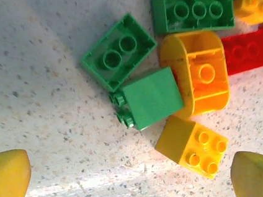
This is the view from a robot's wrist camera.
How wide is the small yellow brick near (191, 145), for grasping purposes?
3.1 centimeters.
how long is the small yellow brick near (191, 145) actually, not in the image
4.8 centimeters.
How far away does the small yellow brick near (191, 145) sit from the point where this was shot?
16.6 centimeters.
